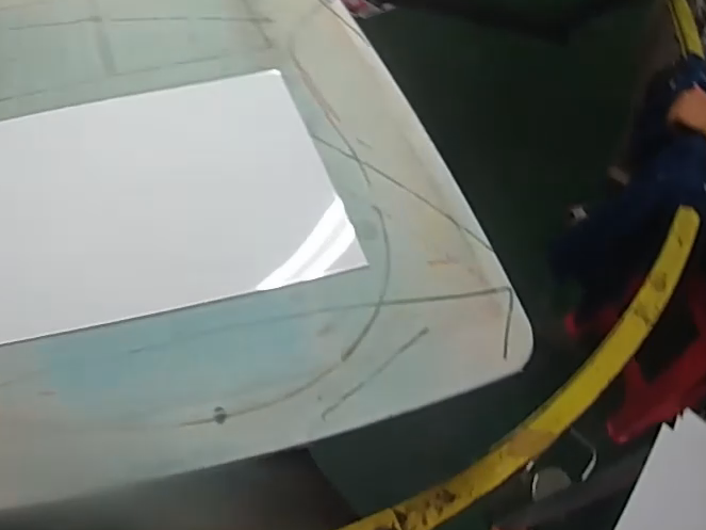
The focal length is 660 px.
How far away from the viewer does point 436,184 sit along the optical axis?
63.2cm

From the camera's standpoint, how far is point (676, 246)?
890 mm

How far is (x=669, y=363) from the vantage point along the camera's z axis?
51.66 inches

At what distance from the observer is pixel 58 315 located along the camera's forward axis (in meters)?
0.478

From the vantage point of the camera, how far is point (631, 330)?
0.778 meters

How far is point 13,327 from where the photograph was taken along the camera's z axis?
46.5cm

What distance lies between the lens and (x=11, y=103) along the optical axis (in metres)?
0.588

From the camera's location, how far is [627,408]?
56.35 inches
